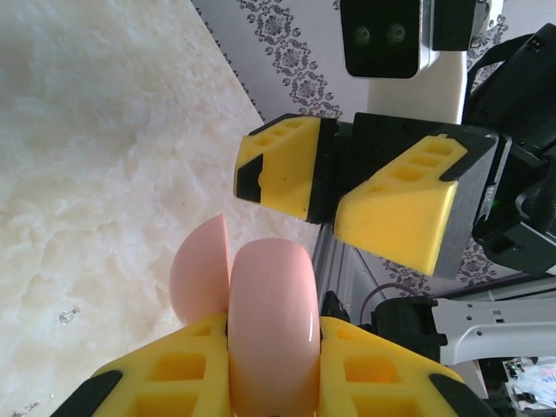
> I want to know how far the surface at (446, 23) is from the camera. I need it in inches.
5.8 inches
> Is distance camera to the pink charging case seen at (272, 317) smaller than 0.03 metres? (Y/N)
N
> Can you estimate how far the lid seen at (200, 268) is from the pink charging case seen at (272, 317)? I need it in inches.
1.0 inches
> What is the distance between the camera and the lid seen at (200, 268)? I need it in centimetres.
8.6 centimetres
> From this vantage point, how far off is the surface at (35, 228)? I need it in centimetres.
21.4 centimetres
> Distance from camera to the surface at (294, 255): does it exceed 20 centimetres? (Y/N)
N
